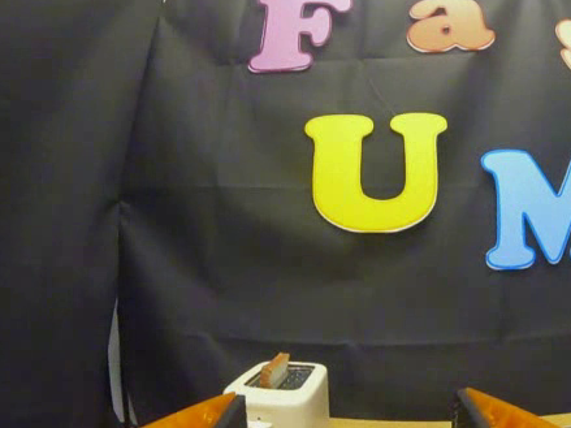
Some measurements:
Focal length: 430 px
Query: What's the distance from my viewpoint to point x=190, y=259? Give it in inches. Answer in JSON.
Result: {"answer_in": 37.8}
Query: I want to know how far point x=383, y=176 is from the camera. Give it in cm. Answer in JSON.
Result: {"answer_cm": 91.4}
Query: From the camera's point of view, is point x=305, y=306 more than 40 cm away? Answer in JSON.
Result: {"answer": true}
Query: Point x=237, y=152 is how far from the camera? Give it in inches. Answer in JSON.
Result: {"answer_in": 38.9}
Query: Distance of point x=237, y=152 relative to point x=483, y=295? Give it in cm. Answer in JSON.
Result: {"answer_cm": 66.0}
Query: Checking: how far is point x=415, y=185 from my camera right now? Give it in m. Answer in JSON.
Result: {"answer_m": 0.892}
